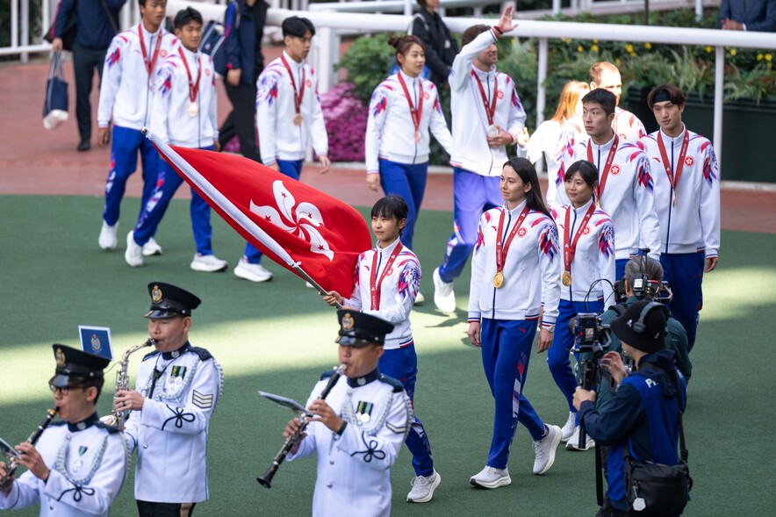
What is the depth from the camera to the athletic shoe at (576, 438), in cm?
2354.3
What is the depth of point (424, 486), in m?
22.887
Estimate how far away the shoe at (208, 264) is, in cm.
2837.5
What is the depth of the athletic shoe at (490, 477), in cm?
2262.2
